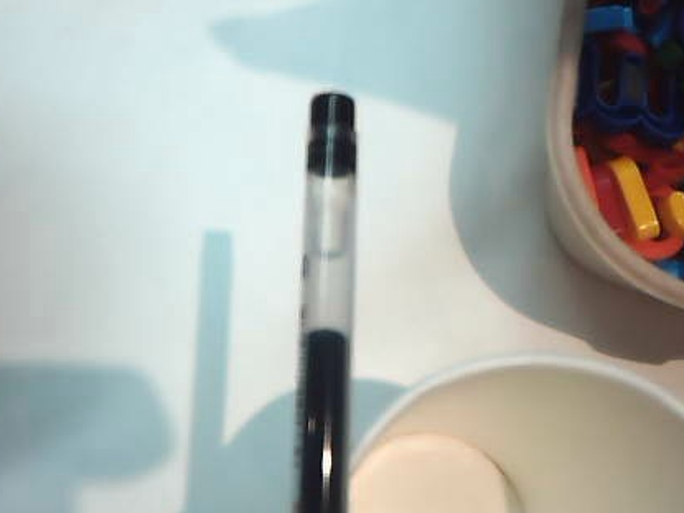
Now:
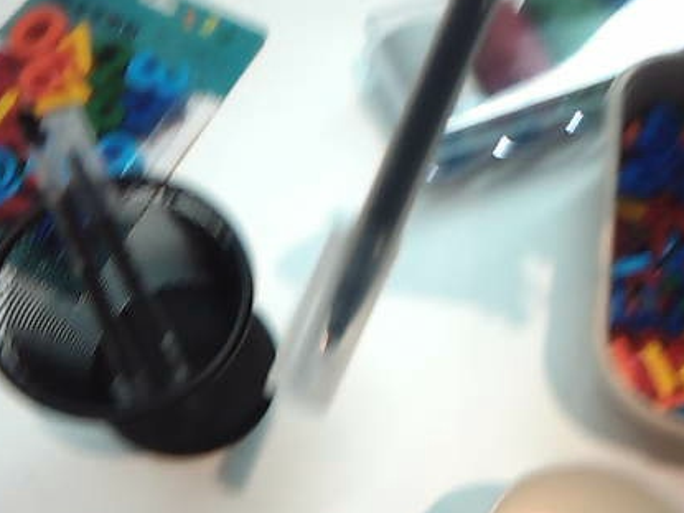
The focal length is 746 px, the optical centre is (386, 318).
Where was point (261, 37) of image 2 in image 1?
out of view
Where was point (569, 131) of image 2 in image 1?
out of view
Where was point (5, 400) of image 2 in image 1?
out of view
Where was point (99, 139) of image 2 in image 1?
out of view
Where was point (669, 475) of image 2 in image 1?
[623, 372]
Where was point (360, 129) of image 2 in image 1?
out of view
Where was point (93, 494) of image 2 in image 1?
out of view
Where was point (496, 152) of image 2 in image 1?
out of view
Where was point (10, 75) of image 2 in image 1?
out of view
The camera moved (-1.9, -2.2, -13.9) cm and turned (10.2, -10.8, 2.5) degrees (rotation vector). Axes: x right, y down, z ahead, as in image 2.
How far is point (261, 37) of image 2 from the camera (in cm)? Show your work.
Match in image 1: out of view, so can't triangulate
Depth ≈ 40.5 cm
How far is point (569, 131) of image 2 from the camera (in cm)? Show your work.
Match in image 1: out of view, so can't triangulate
Depth ≈ 37.6 cm
